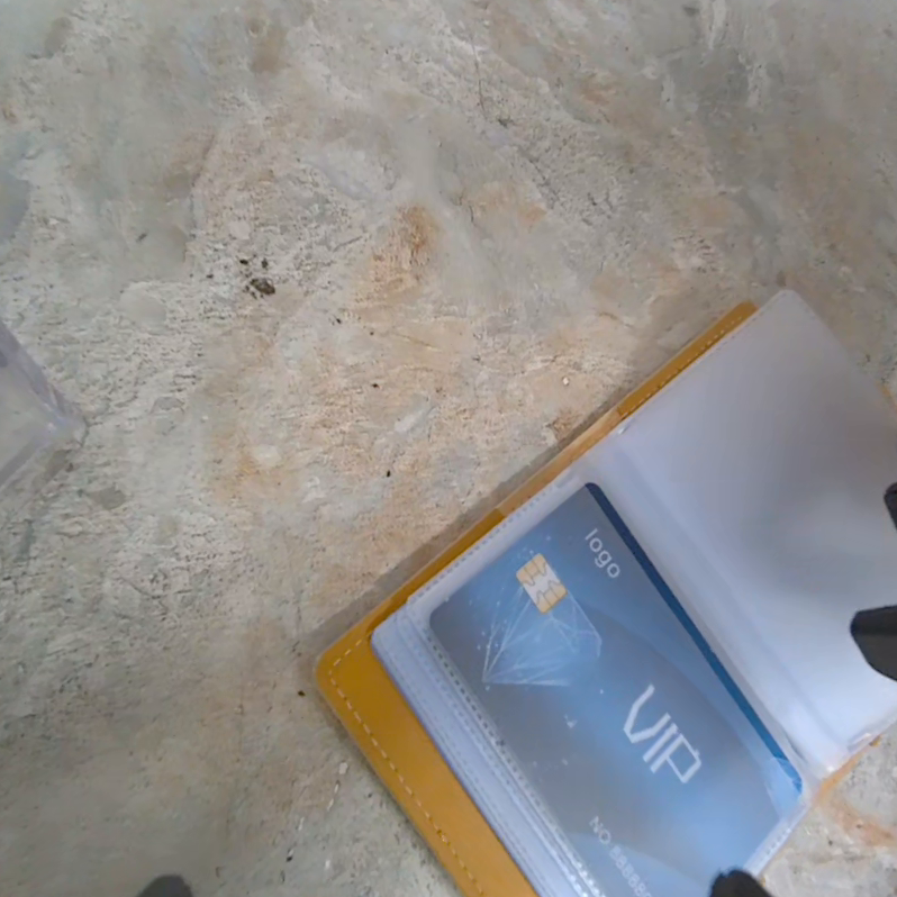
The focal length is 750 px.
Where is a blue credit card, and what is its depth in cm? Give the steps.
Location: (648, 758)
Opposite edges: (533, 789), (718, 660)
Span in the image = √((718 - 533)² + (789 - 660)²) = 226 px
Actual span ≈ 5.6 cm
Depth = focal length · actual span / span in the image = 750 · 5.6 / 226 = 18.6 cm
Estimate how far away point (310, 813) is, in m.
0.160
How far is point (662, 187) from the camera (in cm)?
23.3
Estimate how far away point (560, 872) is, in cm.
16.3
